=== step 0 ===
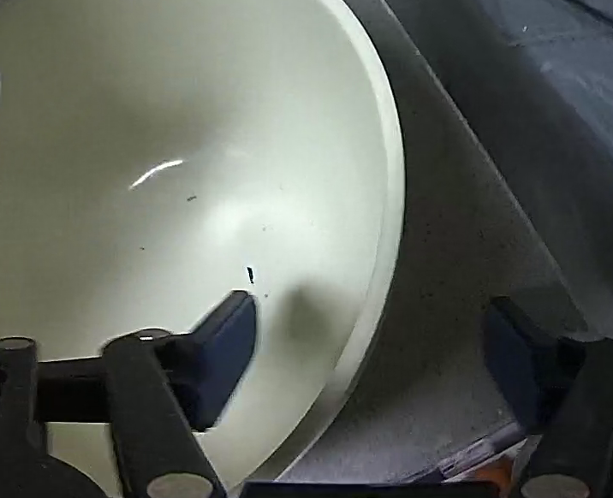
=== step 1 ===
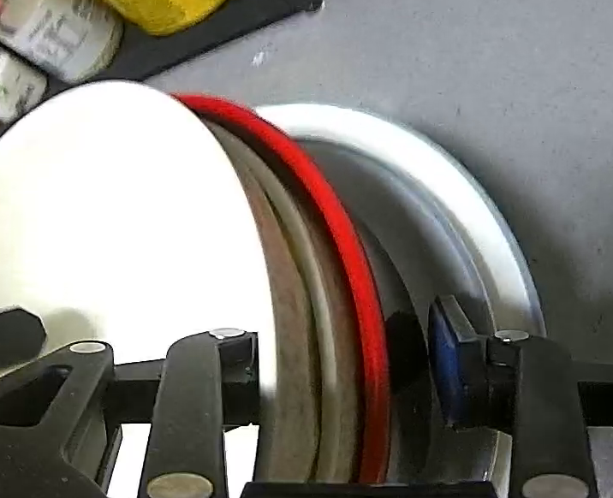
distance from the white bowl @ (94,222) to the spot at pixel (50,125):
0.03 m
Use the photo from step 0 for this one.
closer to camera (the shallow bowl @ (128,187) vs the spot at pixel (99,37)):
the spot at pixel (99,37)
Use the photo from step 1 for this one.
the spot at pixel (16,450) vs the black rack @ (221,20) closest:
the spot at pixel (16,450)
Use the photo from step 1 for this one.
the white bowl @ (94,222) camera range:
0.17 m
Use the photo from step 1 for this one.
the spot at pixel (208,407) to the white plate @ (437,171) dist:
0.12 m
